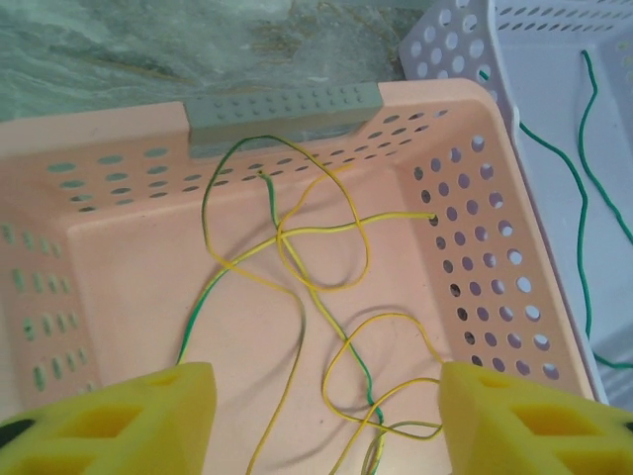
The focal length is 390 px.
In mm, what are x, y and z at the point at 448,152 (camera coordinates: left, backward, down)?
(-70, -214, -47)

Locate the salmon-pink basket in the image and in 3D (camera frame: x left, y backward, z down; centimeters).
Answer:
(119, 139), at (6.4, -12.2, -3.1)

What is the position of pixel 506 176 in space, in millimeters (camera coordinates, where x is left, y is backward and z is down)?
(-91, -189, -30)

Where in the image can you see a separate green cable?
(584,198)

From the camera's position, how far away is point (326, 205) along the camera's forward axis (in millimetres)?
233

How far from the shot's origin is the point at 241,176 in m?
0.191

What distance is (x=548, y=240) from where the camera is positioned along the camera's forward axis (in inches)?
7.29

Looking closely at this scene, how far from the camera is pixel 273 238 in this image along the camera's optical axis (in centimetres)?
21.5

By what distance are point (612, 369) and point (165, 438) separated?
0.357 metres

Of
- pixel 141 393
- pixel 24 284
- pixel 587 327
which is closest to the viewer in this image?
pixel 141 393

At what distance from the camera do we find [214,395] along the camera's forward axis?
0.095 metres

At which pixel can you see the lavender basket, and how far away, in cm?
[445,40], 22.6 cm

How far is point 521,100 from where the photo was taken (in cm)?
31.2

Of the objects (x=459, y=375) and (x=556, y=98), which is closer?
(x=459, y=375)

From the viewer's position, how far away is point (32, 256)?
0.127 metres

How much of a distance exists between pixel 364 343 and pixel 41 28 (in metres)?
0.241

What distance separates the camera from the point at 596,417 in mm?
64

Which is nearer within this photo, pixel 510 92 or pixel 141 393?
pixel 141 393

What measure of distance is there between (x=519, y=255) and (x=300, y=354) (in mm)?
127

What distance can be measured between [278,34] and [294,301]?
6.63 inches
